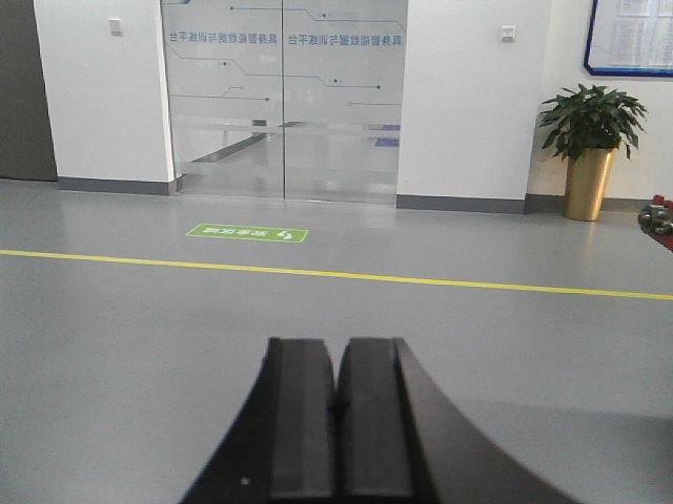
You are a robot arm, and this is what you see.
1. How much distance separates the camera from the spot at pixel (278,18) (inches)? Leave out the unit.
151.2
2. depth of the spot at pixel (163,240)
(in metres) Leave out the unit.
2.903
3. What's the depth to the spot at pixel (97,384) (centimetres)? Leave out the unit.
171.3
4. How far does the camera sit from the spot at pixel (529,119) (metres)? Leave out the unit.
3.734
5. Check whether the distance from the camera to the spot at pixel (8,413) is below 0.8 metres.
No.
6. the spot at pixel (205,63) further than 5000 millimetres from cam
No.
